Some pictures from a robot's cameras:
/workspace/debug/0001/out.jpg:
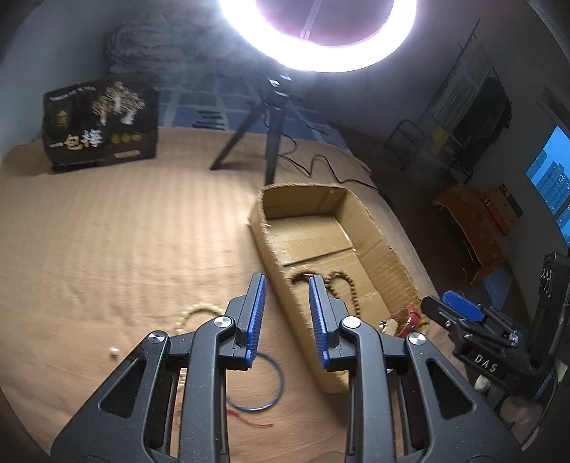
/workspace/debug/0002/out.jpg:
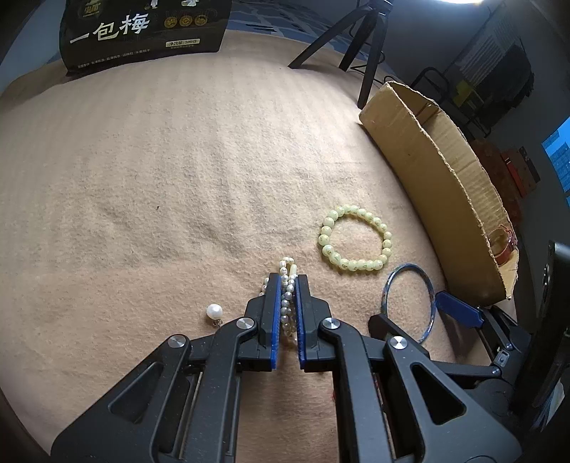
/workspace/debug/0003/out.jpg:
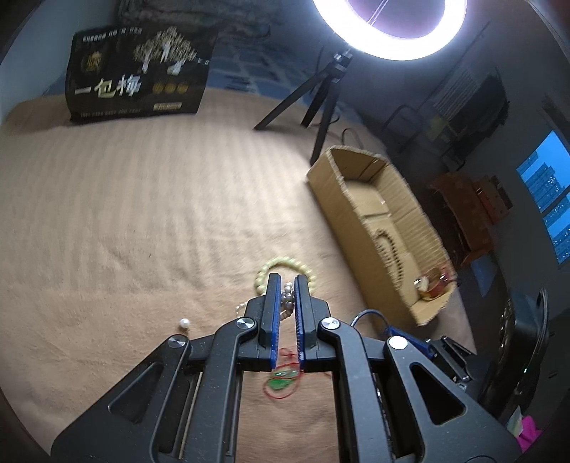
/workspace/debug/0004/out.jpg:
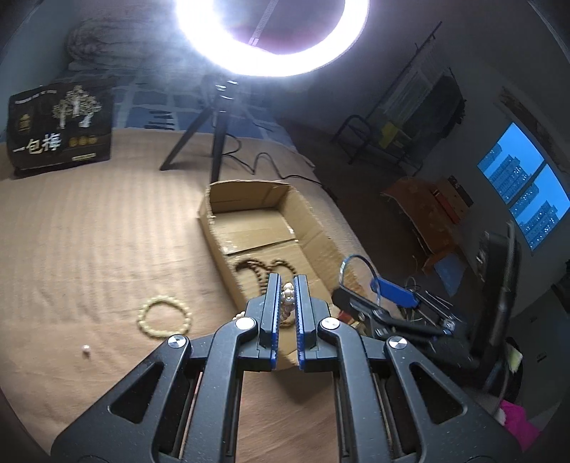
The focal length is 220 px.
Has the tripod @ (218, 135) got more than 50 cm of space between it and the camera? No
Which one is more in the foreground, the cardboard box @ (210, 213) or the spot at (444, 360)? The spot at (444, 360)
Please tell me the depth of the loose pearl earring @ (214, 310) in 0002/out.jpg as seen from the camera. 10.2 cm
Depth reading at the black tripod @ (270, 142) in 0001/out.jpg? 31.6 cm
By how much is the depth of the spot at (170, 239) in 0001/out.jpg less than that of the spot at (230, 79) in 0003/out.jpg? 21.5 cm
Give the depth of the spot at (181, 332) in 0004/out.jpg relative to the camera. 20.7 cm
